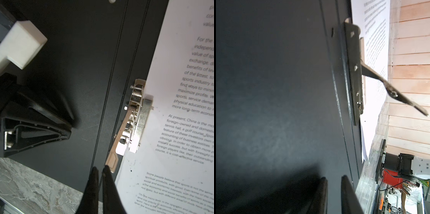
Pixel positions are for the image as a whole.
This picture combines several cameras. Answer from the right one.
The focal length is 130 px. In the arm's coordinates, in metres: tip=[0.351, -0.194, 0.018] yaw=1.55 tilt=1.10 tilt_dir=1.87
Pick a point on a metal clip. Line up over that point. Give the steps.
Metal clip: at (354, 74)
Where the gripper would land: (324, 180)
Error right in the image ≈ 0.029 m
Error up in the image ≈ 0.074 m
Image right, in the arm's axes = (cos(yaw), sin(yaw)) = (cos(1.55), sin(1.55)) = (0.021, 1.000)
Image up, in the arm's axes = (-sin(yaw), cos(yaw)) = (-1.000, 0.021)
Move = error right × image right + error up × image up = 0.029 × (0.021, 1.000) + 0.074 × (-1.000, 0.021) = (-0.073, 0.031) m
Goal = tip + move = (0.351, -0.194) + (-0.073, 0.031) = (0.278, -0.163) m
Length of the move = √((-0.073)² + 0.031²) = 0.079 m
Lined up before moving (within 0.02 m)? 0.079 ≥ 0.02, so no
